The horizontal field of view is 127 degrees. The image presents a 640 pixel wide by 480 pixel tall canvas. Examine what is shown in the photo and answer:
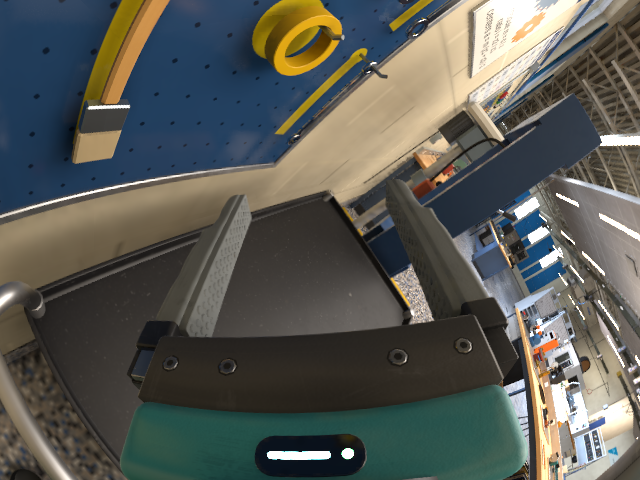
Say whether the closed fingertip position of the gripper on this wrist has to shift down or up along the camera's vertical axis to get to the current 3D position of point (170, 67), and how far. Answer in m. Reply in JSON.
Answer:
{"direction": "up", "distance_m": 0.172}

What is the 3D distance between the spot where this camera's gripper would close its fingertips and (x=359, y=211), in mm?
2910

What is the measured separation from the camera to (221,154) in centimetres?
52.2

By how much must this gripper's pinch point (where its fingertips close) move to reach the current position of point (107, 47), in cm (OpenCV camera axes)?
(-19.7, -15.6, 0.8)

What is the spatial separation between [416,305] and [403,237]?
3.096 meters

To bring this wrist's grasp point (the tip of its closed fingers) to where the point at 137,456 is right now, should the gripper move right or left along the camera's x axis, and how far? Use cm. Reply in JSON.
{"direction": "left", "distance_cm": 3.4}

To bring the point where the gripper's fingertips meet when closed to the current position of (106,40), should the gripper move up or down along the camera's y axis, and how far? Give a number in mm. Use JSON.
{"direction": "up", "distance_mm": 159}

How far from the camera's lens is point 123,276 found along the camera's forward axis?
0.317m

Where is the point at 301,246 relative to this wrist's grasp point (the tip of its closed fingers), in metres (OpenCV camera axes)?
(-0.038, 0.038, 0.463)

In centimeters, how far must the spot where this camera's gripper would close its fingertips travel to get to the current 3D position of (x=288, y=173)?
82.5

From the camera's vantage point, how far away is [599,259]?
5875mm

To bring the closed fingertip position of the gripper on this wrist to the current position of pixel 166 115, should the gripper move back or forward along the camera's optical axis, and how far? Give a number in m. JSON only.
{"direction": "forward", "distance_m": 0.158}

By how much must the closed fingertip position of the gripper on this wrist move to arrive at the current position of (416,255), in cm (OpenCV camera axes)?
(4.1, 3.0, -5.6)

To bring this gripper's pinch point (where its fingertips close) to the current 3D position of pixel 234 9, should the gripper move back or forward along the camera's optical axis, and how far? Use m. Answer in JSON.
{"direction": "forward", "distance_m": 0.066}

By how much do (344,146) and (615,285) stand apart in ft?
30.933

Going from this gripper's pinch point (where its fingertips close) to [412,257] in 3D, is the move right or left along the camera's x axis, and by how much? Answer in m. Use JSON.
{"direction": "right", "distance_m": 0.041}

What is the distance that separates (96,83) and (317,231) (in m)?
0.569

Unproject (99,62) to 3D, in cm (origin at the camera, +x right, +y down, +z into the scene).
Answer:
(-21.2, -17.1, 18.2)

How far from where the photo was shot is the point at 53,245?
374 millimetres

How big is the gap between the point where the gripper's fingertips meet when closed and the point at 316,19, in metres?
0.248
